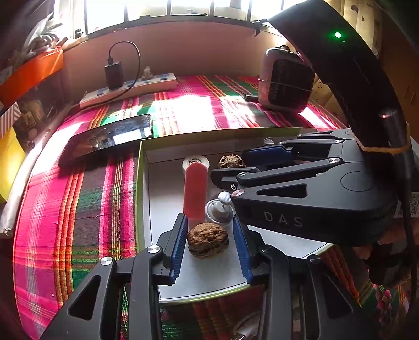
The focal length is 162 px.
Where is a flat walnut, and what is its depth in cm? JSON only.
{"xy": [207, 243], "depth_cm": 10.3}
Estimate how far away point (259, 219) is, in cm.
7.4
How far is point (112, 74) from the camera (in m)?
0.277
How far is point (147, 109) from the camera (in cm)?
27.0
